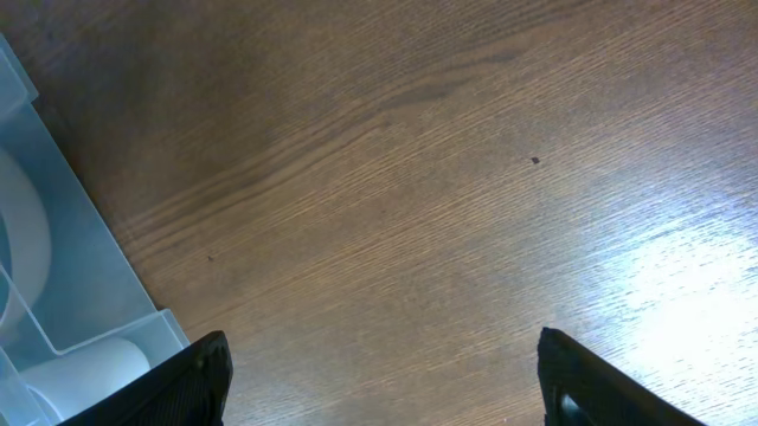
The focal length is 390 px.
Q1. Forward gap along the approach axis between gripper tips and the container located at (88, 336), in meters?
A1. 0.189 m

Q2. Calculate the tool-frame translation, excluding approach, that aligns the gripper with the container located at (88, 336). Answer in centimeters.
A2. 25.8 cm left, 17.2 cm down

